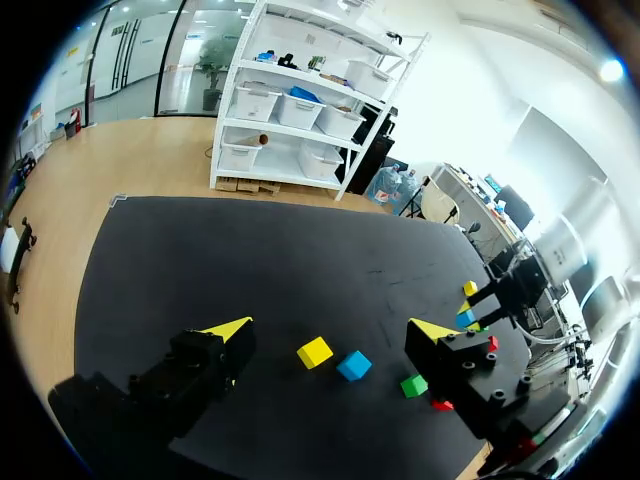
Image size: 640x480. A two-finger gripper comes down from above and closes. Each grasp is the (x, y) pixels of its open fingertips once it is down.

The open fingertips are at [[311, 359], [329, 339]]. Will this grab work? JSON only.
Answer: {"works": false, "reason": "finger_hits_object"}

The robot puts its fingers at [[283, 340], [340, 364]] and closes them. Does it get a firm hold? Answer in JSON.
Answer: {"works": false, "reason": "blocked"}

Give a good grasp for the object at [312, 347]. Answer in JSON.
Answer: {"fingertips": [[294, 367], [329, 342]]}

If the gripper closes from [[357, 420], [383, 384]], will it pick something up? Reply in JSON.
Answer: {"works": false, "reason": "misses"}

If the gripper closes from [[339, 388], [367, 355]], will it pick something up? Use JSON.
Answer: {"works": true}

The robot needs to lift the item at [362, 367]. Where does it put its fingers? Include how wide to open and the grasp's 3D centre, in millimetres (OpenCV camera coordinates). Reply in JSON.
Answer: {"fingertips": [[337, 353], [362, 380]], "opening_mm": 55, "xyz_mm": [28, 171, 256]}

